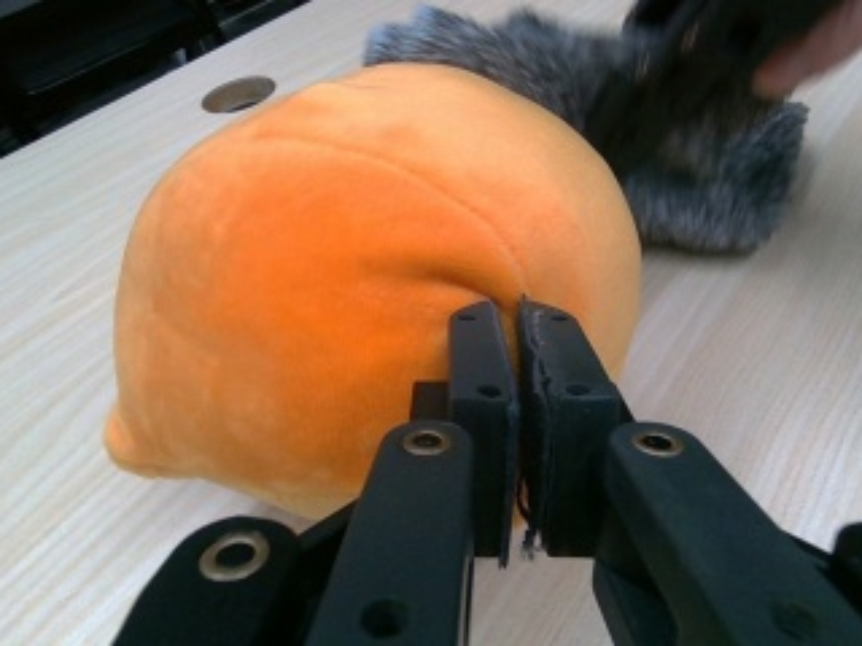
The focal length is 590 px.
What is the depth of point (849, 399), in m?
0.18
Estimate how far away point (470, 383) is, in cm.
8.0
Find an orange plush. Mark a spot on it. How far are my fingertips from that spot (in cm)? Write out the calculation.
Where the fingertips would meet: pixel (508, 362), depth ≈ 11.4 cm
Orange plush: pixel (400, 197), depth ≈ 11.0 cm
Ahead = object depth - fingertip depth = 11.0 - 11.4 = -0.4 cm
Right of the fingertips ≈ -2.1 cm
Down from the fingertips ≈ -3.1 cm
Distance = √(ahead² + right² + down²) = √((-0.4)² + (-2.1)² + (-3.1)²) = 3.8 cm
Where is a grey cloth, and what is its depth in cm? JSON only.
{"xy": [707, 187], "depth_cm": 21.1}
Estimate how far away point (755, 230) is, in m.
0.22
